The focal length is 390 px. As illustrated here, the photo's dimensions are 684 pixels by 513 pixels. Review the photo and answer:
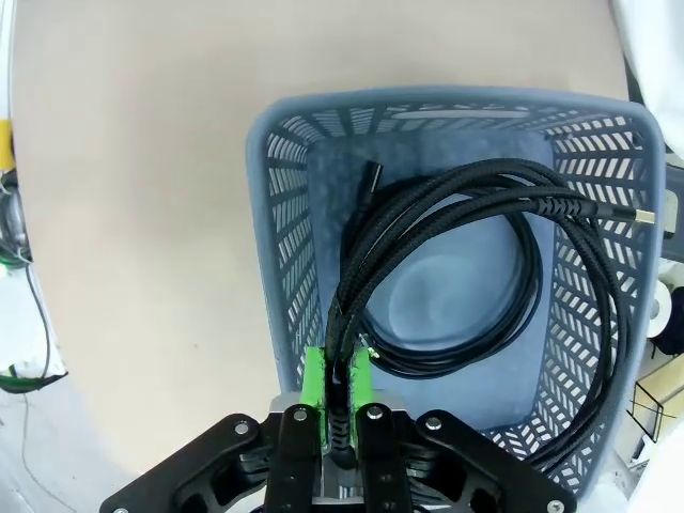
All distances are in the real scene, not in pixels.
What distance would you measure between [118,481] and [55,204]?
1858mm

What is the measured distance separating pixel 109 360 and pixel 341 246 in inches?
10.70

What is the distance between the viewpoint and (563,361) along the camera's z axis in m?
0.28

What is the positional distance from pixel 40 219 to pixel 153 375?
0.20 meters

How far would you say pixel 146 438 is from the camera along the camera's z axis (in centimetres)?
37.4

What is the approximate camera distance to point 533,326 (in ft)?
1.04

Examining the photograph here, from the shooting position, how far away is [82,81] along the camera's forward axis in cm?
26.6

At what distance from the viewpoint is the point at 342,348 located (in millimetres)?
139

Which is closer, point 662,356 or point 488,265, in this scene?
point 488,265

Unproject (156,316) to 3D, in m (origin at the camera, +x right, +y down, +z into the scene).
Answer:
(-0.170, 0.047, 0.327)

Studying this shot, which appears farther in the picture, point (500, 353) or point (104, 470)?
point (104, 470)

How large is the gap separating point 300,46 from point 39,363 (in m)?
0.63

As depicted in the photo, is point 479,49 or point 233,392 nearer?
point 479,49

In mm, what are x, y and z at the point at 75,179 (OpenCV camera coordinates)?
(-245, -81, 292)

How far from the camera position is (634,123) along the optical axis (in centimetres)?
16.0

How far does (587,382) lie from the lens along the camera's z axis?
24.4 centimetres

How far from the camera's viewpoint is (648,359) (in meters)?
1.24

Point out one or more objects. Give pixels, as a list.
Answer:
- braided black cable coil (471,267)
